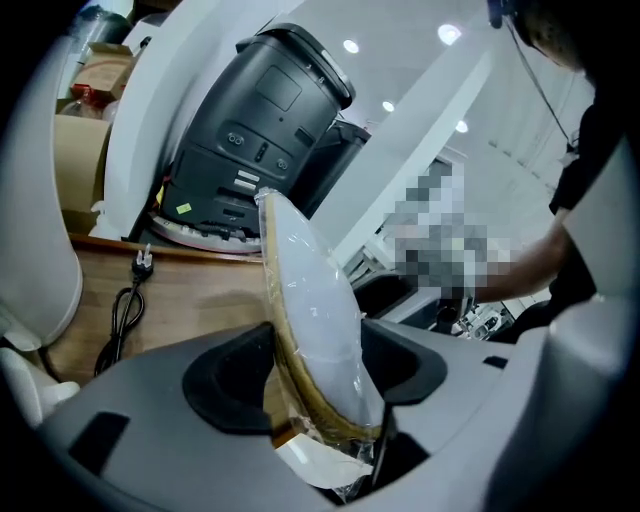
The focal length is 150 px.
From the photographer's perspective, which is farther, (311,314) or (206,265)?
(206,265)

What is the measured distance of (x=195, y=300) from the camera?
0.176 metres

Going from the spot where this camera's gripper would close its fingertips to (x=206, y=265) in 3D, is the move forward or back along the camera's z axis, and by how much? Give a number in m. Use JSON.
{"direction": "forward", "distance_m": 0.114}

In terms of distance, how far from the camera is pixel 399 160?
0.514 meters

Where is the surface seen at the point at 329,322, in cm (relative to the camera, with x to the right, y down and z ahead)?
(0.8, 4.7, 9.4)

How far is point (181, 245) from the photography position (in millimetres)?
539

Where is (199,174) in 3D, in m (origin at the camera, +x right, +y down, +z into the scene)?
(-0.450, -0.296, 0.448)

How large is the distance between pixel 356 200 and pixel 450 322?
0.584 metres

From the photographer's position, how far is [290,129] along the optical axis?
523mm

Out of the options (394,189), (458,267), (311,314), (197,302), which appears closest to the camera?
(311,314)

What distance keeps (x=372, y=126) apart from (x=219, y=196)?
720.3 cm

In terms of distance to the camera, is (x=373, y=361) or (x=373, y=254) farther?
(x=373, y=254)

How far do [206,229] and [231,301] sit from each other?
0.566m

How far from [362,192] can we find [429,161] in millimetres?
396

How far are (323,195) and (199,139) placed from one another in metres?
0.732

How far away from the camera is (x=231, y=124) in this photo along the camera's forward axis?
39.5cm

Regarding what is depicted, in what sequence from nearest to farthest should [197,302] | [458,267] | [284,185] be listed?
[458,267]
[197,302]
[284,185]

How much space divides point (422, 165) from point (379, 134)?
24.8 cm

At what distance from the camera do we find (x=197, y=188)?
1.560ft

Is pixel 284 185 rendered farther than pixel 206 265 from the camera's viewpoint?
Yes

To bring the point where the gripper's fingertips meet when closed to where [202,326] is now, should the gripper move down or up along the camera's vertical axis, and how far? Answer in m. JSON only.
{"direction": "down", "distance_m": 0.046}

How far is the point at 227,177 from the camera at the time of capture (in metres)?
0.516

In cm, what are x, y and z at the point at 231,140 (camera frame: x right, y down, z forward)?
(-31.8, -41.1, 43.3)

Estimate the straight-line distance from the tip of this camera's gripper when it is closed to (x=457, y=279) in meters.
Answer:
0.141

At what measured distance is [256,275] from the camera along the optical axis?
0.920 feet

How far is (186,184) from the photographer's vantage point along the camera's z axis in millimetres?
446

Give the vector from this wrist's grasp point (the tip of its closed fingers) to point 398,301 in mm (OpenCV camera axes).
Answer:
(69, -6, 20)
